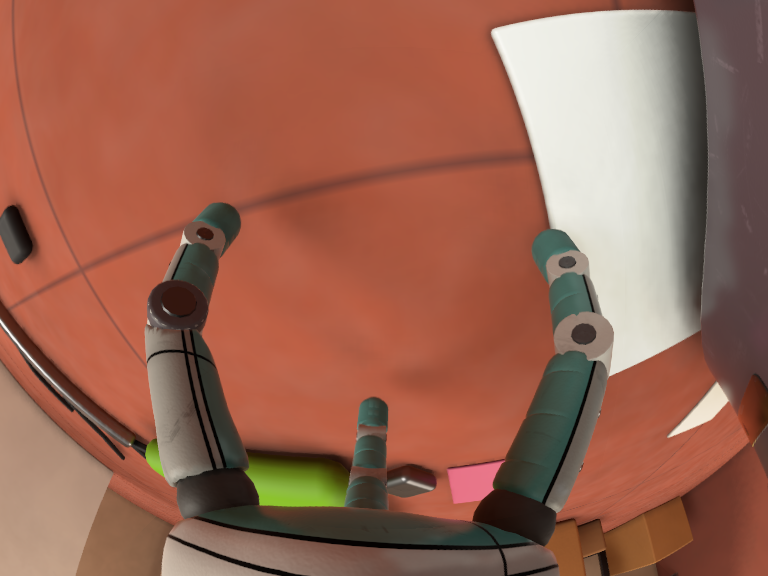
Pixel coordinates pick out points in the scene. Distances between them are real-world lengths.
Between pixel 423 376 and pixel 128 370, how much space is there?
0.270m

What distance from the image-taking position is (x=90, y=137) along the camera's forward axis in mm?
98

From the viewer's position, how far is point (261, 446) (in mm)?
261

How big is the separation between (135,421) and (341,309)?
376 mm

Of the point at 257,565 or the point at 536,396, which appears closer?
the point at 257,565

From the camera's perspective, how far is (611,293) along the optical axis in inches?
5.27

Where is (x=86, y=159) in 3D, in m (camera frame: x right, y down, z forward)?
(-0.169, -0.073, 0.105)

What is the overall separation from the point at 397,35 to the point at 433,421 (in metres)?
0.230

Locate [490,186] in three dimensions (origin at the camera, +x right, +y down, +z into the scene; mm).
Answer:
(43, -41, 114)

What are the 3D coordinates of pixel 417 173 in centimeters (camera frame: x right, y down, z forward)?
(1.3, -4.5, 11.4)

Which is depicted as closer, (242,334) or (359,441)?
(359,441)

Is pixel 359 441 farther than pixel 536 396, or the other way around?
pixel 359 441

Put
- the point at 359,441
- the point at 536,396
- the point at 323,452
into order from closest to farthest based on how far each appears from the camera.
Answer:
the point at 536,396, the point at 359,441, the point at 323,452

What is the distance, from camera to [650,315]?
141mm

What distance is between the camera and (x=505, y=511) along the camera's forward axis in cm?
3.9

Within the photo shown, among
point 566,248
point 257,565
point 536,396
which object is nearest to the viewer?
point 257,565

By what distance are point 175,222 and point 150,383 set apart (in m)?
0.113

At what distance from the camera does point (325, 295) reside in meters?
0.149

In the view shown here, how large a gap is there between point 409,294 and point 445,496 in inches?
12.75

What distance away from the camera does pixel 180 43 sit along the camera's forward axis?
0.079 m

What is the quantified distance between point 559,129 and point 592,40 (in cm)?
4.2

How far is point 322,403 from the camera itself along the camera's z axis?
204 mm

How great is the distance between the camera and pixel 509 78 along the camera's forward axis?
87 mm
